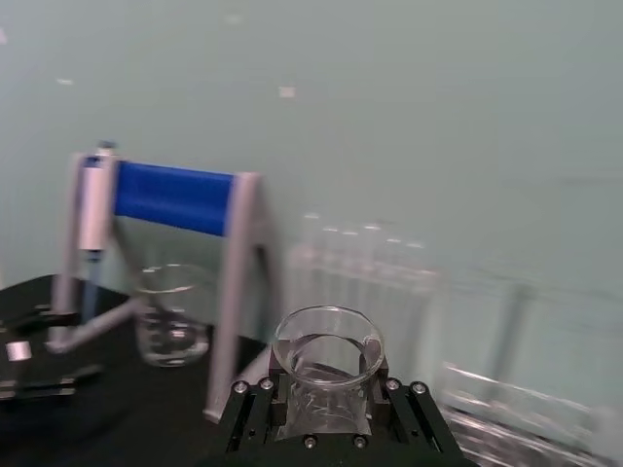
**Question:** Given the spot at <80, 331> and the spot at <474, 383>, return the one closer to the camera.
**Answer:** spot at <474, 383>

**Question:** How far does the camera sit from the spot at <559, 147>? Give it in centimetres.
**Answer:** 34.4

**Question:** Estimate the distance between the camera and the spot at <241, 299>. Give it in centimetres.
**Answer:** 42.0

